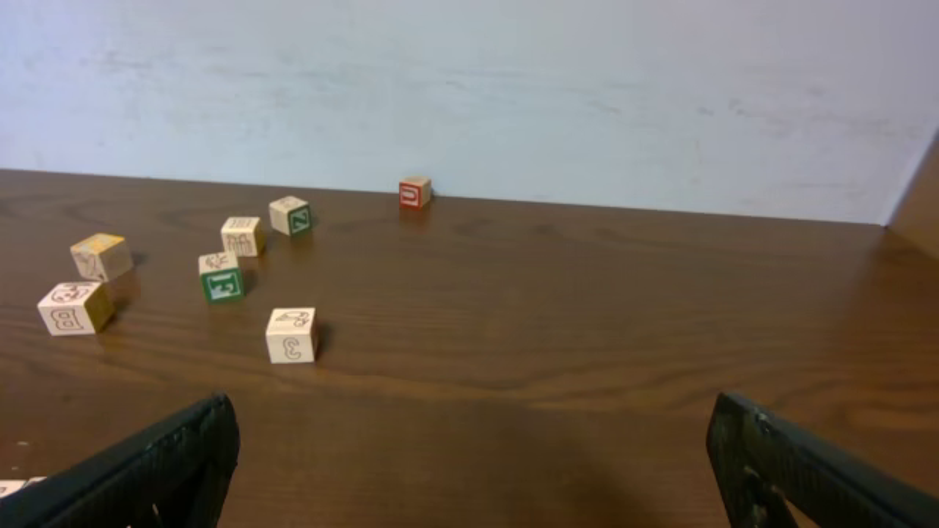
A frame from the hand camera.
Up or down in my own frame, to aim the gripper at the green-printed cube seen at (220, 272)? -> down
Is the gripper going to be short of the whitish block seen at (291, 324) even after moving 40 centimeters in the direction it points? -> no
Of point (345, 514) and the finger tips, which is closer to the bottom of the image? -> point (345, 514)
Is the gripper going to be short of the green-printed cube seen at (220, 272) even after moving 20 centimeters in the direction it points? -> yes
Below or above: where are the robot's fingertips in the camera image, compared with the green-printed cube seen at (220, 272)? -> below
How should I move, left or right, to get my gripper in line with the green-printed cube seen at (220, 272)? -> left
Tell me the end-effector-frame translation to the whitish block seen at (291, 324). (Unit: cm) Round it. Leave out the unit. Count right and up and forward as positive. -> [-12, -11, 21]
